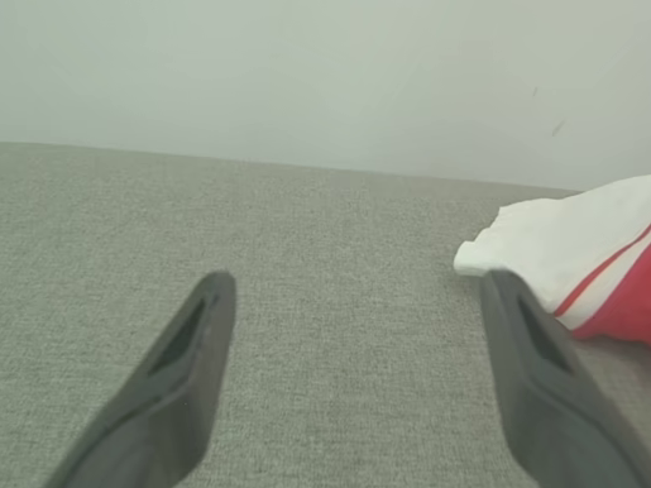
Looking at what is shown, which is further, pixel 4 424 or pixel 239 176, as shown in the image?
pixel 239 176

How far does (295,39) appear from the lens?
0.577 m

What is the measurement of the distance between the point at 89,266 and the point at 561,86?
1.592 ft

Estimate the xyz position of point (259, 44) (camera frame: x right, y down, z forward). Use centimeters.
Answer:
(-6.0, -18.5, 57.9)

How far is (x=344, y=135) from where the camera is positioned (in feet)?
2.033

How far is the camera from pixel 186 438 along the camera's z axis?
8.6cm

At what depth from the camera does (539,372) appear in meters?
0.082

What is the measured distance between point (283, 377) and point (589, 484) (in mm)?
188

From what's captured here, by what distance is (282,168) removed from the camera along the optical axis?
44.7 centimetres

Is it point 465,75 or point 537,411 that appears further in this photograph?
point 465,75

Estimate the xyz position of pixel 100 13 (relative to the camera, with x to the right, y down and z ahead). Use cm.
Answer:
(-20.2, -20.8, 56.5)

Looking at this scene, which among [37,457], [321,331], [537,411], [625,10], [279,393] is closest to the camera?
[537,411]

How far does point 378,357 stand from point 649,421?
0.377 feet

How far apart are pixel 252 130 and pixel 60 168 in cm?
23.7

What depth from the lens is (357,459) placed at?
0.714 ft

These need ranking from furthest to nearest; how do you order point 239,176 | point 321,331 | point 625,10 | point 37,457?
1. point 625,10
2. point 239,176
3. point 321,331
4. point 37,457

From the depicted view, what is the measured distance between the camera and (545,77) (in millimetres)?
595

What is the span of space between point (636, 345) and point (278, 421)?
0.175 meters

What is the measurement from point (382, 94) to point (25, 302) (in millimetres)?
413

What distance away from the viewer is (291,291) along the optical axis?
0.975 ft

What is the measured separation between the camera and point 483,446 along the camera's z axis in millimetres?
224

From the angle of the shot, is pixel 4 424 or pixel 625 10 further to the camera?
pixel 625 10

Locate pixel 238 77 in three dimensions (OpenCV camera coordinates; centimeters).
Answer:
(-8.2, -15.8, 59.3)
